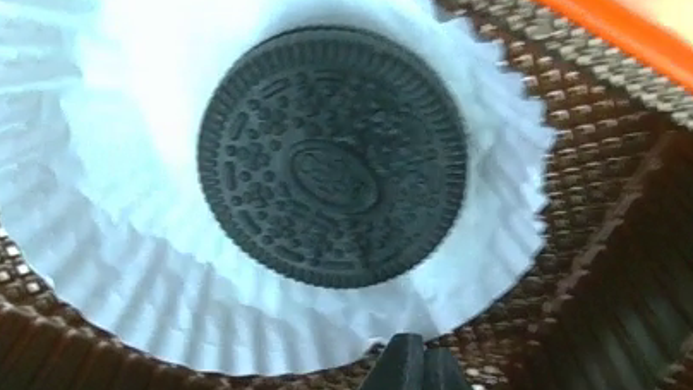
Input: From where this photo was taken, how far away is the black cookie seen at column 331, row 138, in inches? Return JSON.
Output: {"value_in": 5.6}
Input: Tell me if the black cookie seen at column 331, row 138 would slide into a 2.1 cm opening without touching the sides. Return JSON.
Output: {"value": false}
